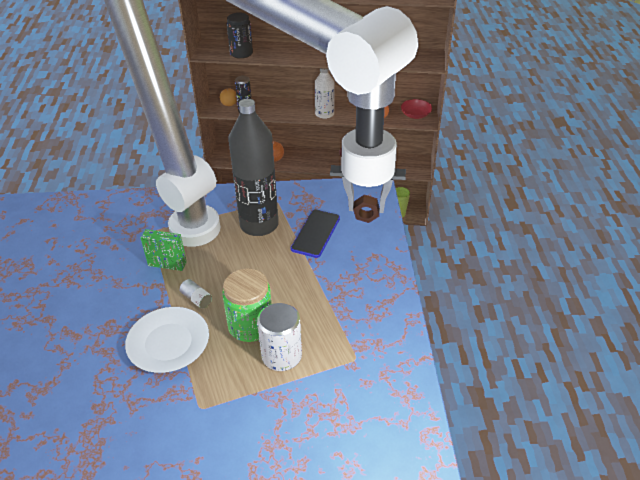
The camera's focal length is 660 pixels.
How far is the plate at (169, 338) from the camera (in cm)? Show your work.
True span ≈ 15.0 cm
Edge pixels: (128, 355), (205, 324)
Span in pixels = √((205 - 128)² + (355 - 324)²) = 83 px
Depth = focal length × true span / span in pixels = 660 × 15.0 / 83 = 119.3 cm
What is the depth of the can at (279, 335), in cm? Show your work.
True span ≈ 12.3 cm
Edge pixels: (277, 303), (282, 370)
Span in pixels = √((282 - 277)² + (370 - 303)²) = 67 px
Depth = focal length × true span / span in pixels = 660 × 12.3 / 67 = 121.2 cm
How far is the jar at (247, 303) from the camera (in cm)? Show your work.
True span ≈ 13.5 cm
Edge pixels: (242, 269), (254, 340)
Span in pixels = √((254 - 242)² + (340 - 269)²) = 72 px
Depth = focal length × true span / span in pixels = 660 × 13.5 / 72 = 123.8 cm
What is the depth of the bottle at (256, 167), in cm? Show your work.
True span ≈ 8.4 cm
Edge pixels: (232, 170), (273, 165)
Span in pixels = √((273 - 232)² + (170 - 165)²) = 41 px
Depth = focal length × true span / span in pixels = 660 × 8.4 / 41 = 135.2 cm
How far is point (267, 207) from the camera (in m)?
1.407
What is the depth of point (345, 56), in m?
0.848
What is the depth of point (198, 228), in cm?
142.2
